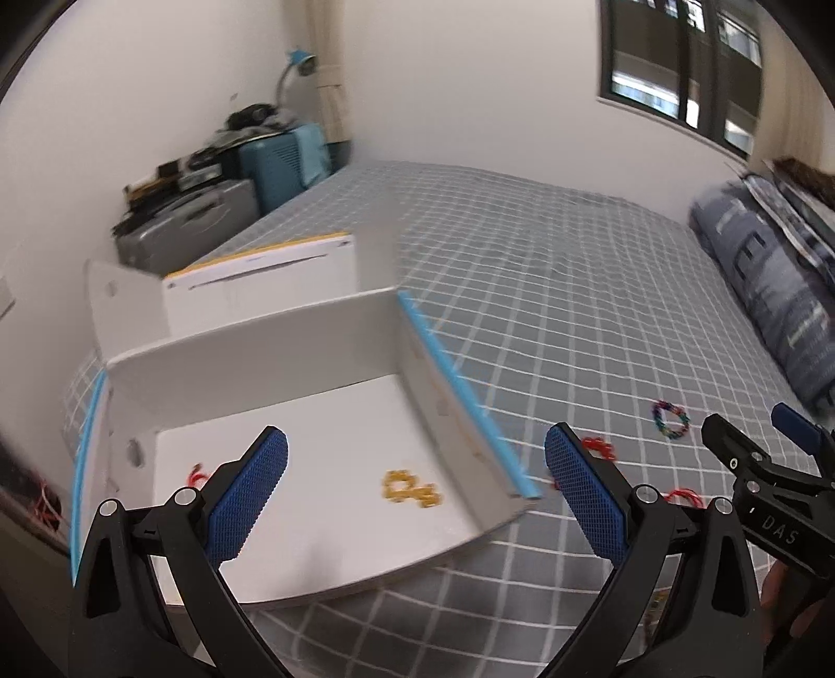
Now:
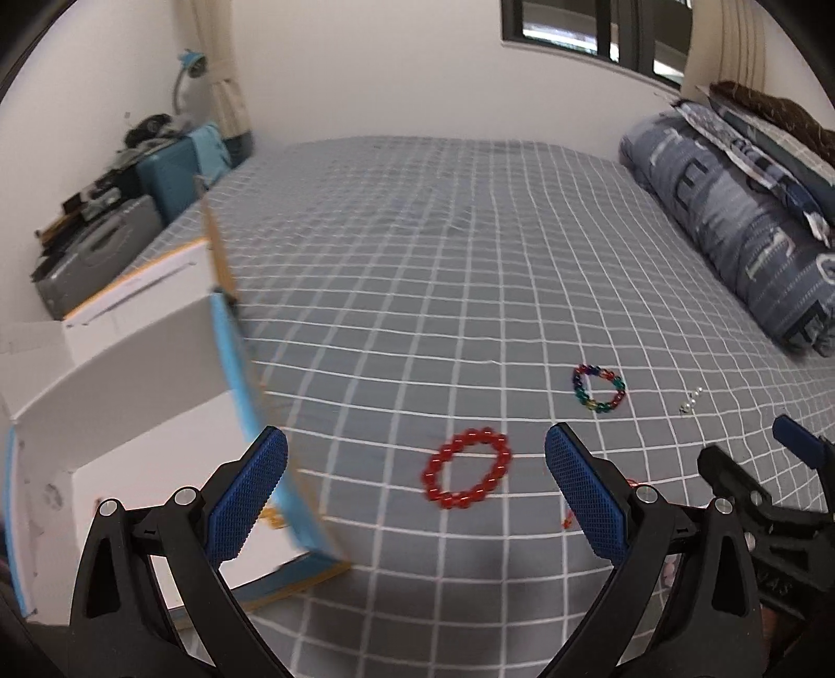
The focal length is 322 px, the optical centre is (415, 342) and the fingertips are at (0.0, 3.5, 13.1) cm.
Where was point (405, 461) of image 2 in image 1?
[538, 457]
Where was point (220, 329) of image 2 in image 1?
[420, 322]
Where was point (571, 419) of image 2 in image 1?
[651, 440]
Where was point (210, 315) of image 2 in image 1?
[401, 308]
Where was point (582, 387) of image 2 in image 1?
[660, 417]
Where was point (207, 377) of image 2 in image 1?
[356, 366]
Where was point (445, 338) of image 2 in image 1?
[561, 365]
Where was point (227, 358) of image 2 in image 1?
[438, 350]
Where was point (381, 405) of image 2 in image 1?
[517, 411]
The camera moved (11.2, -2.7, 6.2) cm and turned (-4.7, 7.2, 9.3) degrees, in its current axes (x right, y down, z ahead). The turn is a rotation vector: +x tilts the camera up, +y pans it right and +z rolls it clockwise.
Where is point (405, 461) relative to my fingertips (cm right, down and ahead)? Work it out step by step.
In image 1: (538, 457)
Lens distortion: too large to triangulate
Estimated depth ~ 26.0 cm
Right of the camera ~ -0.8 cm
Down from the camera ~ 10.1 cm
From the fingertips = (right, down, depth) - fingertips = (-0.8, 10.1, 26.0) - (0.0, 3.5, 13.1) = (-0.8, 6.6, 12.9) cm
Is that point where the fingertips would close? no
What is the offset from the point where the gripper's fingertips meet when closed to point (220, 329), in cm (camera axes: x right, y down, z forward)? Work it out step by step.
In image 1: (420, 322)
Lens distortion: too large to triangulate
Estimated depth ~ 20.8 cm
Right of the camera ~ -14.5 cm
Down from the camera ~ -1.0 cm
From the fingertips = (right, down, depth) - fingertips = (-14.5, -1.0, 20.8) - (0.0, 3.5, 13.1) = (-14.5, -4.5, 7.7) cm
Is that point where the fingertips would close? no
